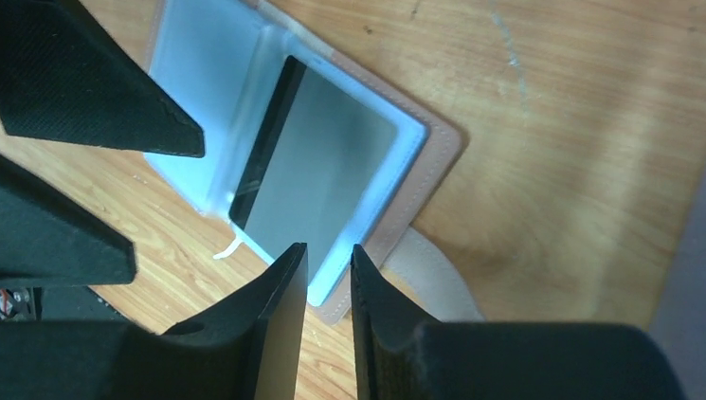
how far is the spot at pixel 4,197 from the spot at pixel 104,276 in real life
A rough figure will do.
1 inch
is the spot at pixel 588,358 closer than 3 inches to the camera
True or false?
true
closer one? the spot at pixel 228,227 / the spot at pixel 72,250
the spot at pixel 72,250
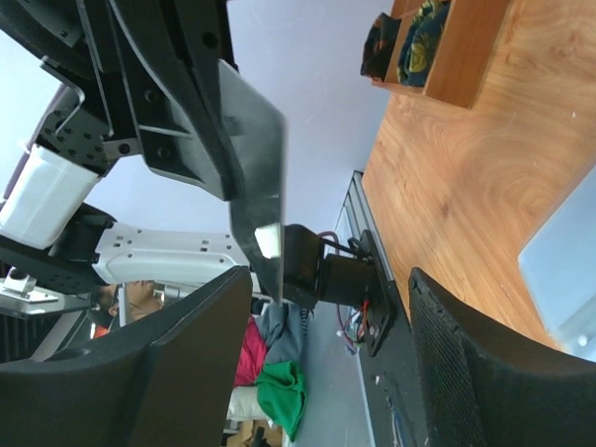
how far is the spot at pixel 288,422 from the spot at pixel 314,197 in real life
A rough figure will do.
17 inches
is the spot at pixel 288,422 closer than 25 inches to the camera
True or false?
false
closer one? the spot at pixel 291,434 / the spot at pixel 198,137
the spot at pixel 198,137
